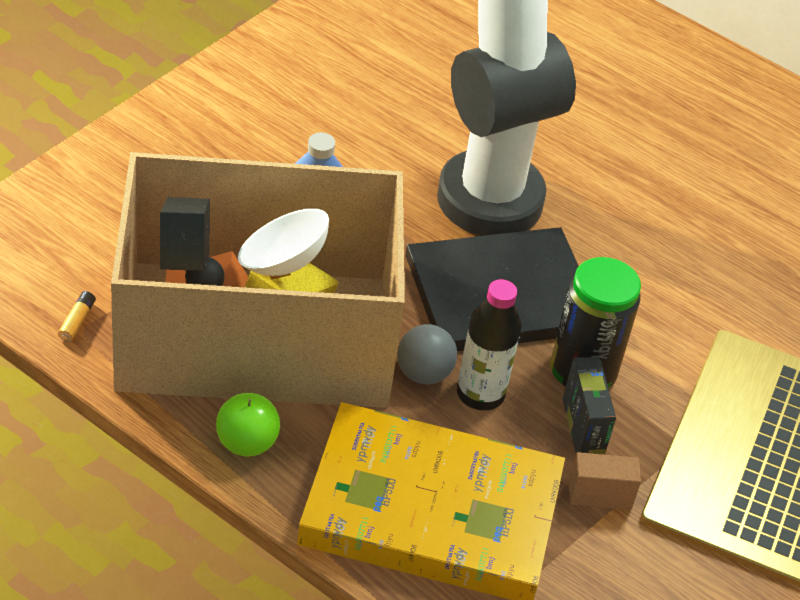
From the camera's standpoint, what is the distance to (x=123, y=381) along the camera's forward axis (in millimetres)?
1844

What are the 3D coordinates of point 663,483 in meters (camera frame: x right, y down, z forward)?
(0.283, 0.197, 1.833)

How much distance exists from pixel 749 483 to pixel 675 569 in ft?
0.470

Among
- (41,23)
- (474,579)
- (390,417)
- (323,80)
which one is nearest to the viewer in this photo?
(474,579)

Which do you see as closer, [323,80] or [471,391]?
[471,391]

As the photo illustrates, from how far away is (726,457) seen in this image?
6.128 ft

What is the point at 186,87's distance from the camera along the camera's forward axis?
2.218 m

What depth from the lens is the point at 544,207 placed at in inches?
83.93

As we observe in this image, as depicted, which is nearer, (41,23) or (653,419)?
(653,419)

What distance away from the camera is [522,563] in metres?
1.714

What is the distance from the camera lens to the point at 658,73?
2342 millimetres

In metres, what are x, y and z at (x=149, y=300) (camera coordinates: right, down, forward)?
(-0.257, 0.001, 1.752)

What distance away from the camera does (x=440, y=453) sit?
5.904 feet

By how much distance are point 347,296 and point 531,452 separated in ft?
0.857

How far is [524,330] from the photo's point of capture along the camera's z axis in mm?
1955

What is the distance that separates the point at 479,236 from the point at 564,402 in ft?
0.842

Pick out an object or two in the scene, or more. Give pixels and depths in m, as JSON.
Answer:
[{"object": "book", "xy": [433, 503], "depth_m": 1.754}, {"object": "box", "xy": [489, 258], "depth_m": 2.030}]

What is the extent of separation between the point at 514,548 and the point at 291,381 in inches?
12.18
